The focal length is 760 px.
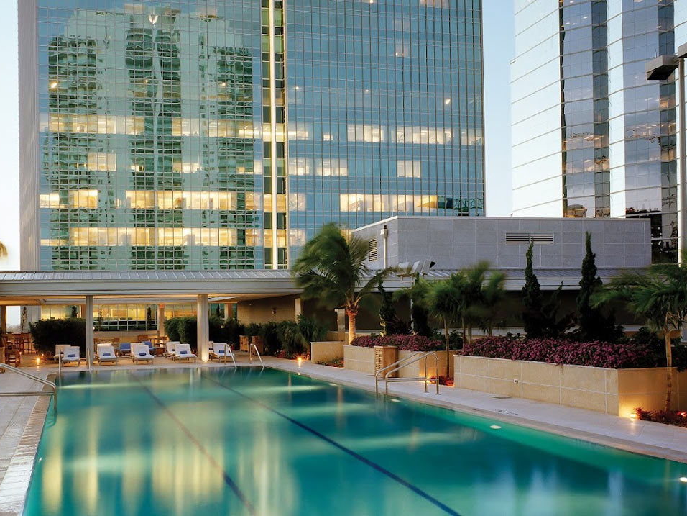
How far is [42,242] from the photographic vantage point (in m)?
66.7

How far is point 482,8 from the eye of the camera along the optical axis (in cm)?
7868

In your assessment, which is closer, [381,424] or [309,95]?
[381,424]

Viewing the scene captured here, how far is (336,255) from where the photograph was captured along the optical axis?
25.1 meters

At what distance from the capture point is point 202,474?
9416 mm

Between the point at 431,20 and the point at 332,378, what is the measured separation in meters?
62.0

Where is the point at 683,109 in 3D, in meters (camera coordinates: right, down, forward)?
(6.82, -2.98, 15.37)

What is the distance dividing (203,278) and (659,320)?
749 inches

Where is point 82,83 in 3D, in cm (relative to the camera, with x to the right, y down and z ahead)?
(-2330, -1551, 6694)

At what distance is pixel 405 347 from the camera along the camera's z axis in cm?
2057

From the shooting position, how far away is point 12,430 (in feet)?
40.0

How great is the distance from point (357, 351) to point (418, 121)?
54391mm

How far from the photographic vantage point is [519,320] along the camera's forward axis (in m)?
29.1

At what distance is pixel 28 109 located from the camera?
248ft

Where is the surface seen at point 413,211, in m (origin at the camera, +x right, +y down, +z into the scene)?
(6.79, -4.53, 73.72)

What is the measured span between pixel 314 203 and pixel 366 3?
20.3 m

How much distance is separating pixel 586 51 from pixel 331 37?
2425 centimetres

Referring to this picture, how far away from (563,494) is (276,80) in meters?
67.5

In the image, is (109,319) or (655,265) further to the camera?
(109,319)

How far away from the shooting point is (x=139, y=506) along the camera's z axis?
7.93 metres

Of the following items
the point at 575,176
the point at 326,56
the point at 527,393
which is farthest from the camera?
the point at 326,56

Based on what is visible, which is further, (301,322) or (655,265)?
(301,322)

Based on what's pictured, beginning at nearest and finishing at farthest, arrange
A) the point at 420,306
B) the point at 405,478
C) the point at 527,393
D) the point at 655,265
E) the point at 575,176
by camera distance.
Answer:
1. the point at 405,478
2. the point at 655,265
3. the point at 527,393
4. the point at 420,306
5. the point at 575,176
